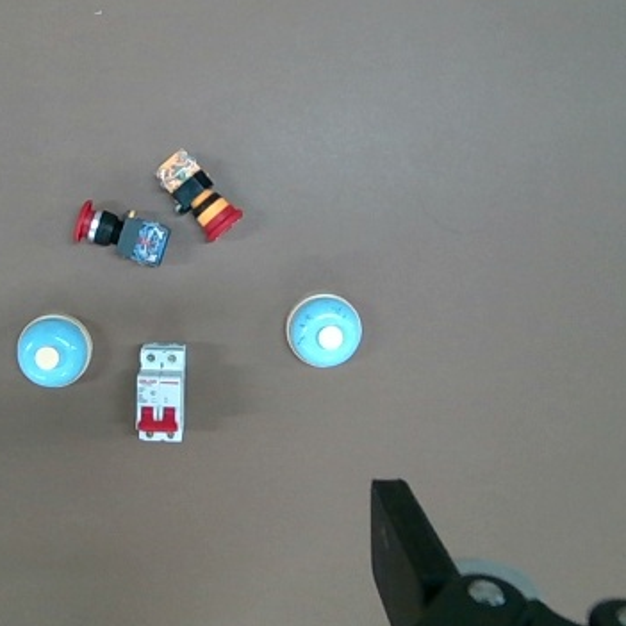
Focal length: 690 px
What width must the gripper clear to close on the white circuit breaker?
Approx. 3.5 cm.

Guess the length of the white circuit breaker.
Approx. 7.7 cm.

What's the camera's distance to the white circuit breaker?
Approx. 56.8 cm.

